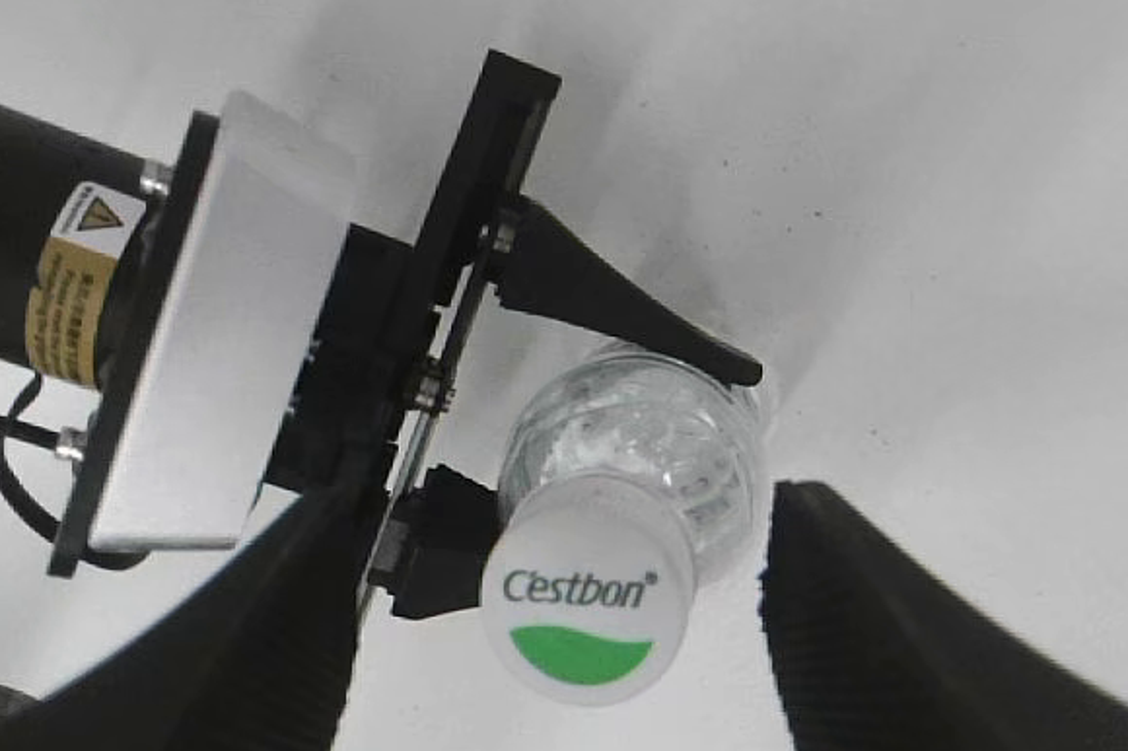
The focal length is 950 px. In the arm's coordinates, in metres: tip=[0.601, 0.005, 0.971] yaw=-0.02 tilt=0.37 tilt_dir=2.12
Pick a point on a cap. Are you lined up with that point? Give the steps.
Cap: pixel (588, 609)
Spot straight below the gripper: (582, 525)
Gap right in the image ≈ 0.001 m
Gap up in the image ≈ -0.012 m
Image right, in the arm's axes = (cos(yaw), sin(yaw)) = (cos(-0.02), sin(-0.02)) = (1.000, -0.020)
Image up, in the arm's axes = (-sin(yaw), cos(yaw)) = (0.020, 1.000)
Move = gap right * image right + gap up * image up = 0.001 * (1.000, -0.020) + (-0.012) * (0.020, 1.000) = (0.001, -0.012) m
New position = tip + move = (0.601, 0.005) + (0.001, -0.012) = (0.602, -0.007) m
Distance to move = sqrt(0.001^2 + (-0.012)^2) = 0.012 m
Lined up (within 0.02 m)? 0.012 < 0.02, so yes
